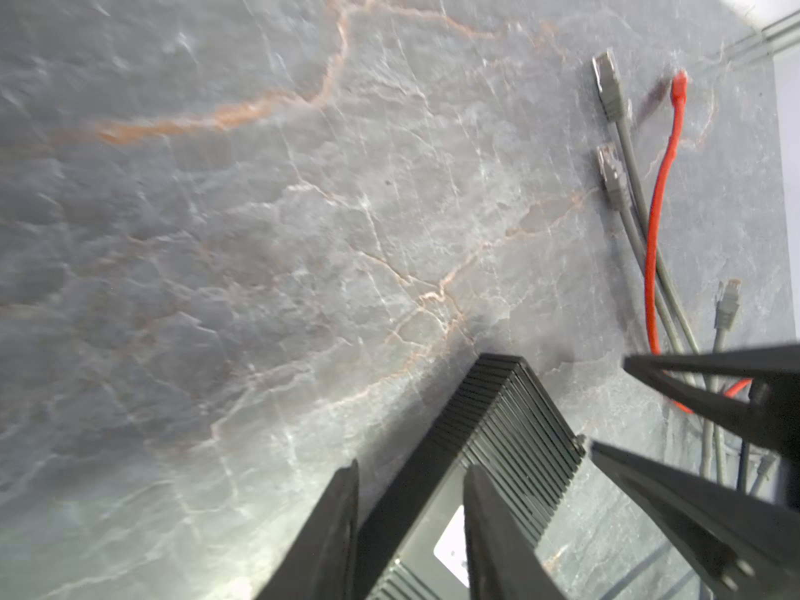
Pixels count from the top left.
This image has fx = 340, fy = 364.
- Determine if the black finned box at pixel 506,410 is positioned left of the end effector. Yes or no?
- No
- How far ahead of the fingertips is the black finned box at pixel 506,410, measured along the gripper's pointing direction? Roughly is fine.
- 0.05 meters
